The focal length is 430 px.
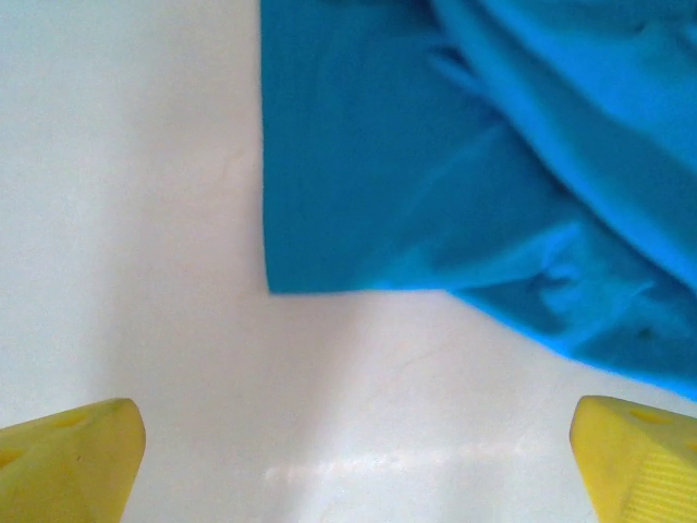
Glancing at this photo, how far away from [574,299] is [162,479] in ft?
0.851

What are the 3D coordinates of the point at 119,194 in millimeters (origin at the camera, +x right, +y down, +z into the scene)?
(-124, -36, 229)

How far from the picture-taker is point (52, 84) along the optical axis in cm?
22.3

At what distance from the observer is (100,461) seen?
81 millimetres

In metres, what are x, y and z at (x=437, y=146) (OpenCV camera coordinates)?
(0.050, -0.065, 0.243)

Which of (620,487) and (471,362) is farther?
(471,362)

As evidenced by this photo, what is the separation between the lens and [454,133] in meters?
0.244

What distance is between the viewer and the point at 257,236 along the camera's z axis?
0.779 feet

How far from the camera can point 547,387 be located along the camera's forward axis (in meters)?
0.259

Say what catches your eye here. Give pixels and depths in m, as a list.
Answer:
- t-shirt (457, 185): 0.246 m

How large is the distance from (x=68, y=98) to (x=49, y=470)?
0.221m

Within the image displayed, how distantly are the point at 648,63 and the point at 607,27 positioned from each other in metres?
0.029

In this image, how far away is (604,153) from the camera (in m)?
0.239

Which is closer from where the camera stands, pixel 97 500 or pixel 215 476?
pixel 97 500

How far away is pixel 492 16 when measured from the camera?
0.226 meters

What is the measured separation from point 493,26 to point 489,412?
0.717 feet

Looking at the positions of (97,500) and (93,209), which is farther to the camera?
(93,209)

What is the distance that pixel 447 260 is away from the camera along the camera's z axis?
0.807 feet
